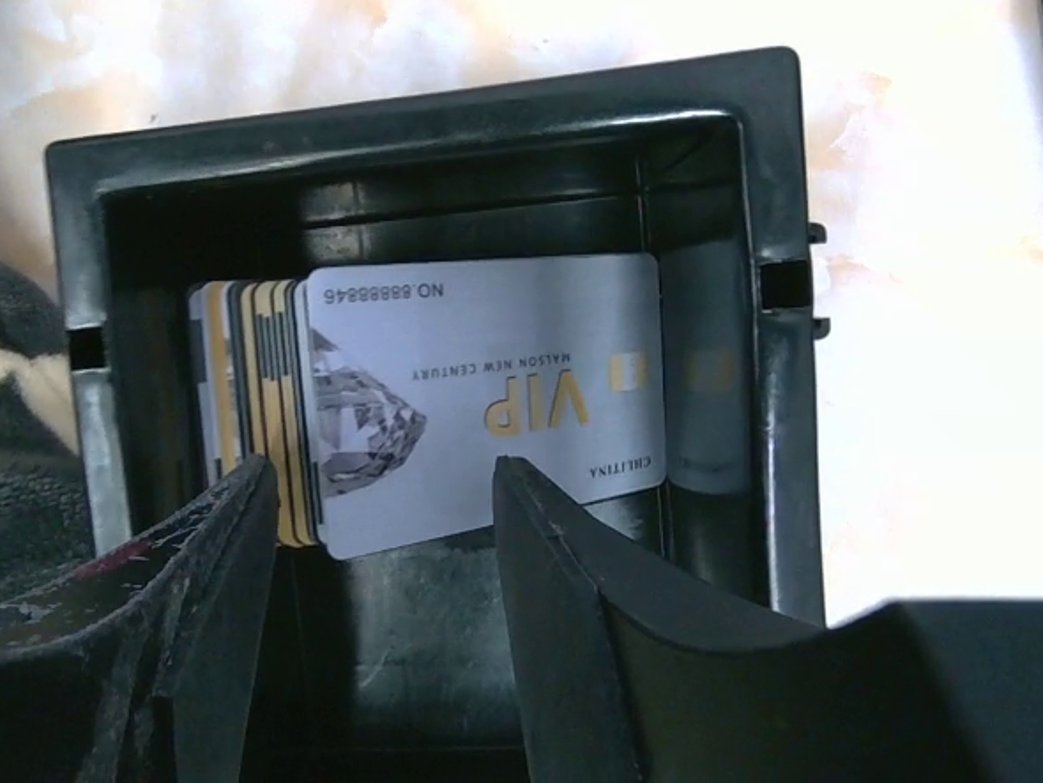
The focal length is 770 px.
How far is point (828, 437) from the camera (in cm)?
18.9
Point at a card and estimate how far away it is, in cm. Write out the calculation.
Position in the image: (483, 359)
Edge pixels: (478, 262), (490, 522)
Apparent size = √((490 − 478)² + (522 − 262)²) = 260 px
Physical size ≈ 5.3 cm
Distance from the camera = focal length × physical size / apparent size = 770 × 5.3 / 260 = 15.7 cm
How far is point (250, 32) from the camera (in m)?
0.197
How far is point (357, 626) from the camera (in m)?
0.207
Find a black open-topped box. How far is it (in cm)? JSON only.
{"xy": [395, 631], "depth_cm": 20.6}
